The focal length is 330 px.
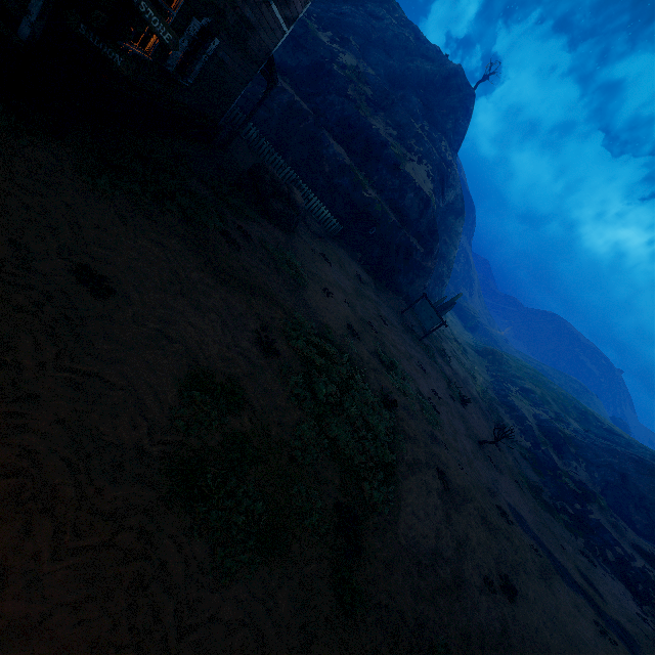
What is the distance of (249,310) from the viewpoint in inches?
313

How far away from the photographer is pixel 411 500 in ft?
27.2

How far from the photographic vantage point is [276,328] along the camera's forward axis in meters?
8.43

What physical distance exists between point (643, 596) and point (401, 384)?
16651mm

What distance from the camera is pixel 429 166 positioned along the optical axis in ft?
108

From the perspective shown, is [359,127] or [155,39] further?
[359,127]

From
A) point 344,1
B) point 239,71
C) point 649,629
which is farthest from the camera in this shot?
point 344,1

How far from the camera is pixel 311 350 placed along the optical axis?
916 centimetres

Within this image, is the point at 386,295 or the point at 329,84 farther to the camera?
the point at 329,84

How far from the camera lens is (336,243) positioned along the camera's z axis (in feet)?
67.9

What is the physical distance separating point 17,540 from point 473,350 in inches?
2127

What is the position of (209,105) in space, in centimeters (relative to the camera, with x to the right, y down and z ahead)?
(-415, -778, 1150)

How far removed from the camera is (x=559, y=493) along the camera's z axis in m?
22.1

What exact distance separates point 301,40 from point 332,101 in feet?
21.1

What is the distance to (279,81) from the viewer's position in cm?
2375

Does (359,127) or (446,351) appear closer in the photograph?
(359,127)

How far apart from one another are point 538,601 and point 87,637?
12280mm

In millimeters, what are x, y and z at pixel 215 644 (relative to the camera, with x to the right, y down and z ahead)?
(-1156, 3266, 3377)

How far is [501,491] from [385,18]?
2014 inches

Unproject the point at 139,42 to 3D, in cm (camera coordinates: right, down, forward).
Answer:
(-428, -650, 746)

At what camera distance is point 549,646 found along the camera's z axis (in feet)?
28.4

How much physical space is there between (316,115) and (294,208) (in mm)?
16240

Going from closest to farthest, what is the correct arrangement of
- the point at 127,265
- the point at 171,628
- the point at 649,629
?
1. the point at 171,628
2. the point at 127,265
3. the point at 649,629
